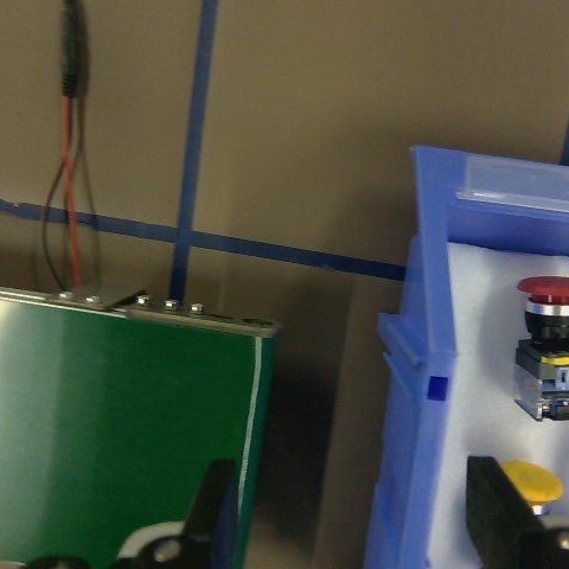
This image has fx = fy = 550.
**What forward advance puts the fingertips level with the rounded yellow cap?**
6.3 inches.

**What forward advance puts the fingertips level with the red-capped button?**
6.2 inches.

**Should the TCP slide left or right to align with the rounded yellow cap?**
Right.

**What move in the plane at right angles to the fingers makes the tool tip face the red-capped button head-on?**
4.8 inches right / 1.6 inches up.

